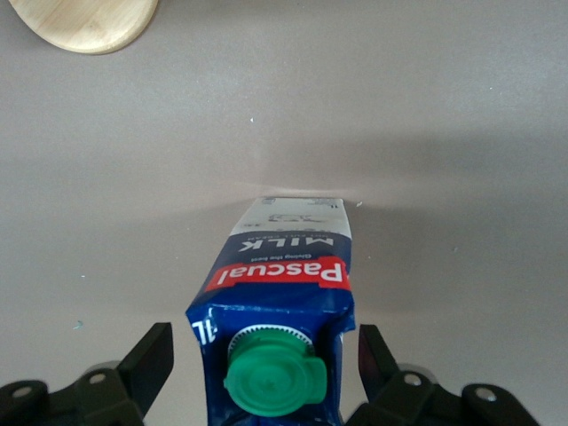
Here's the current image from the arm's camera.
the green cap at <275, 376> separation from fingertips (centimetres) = 5.1
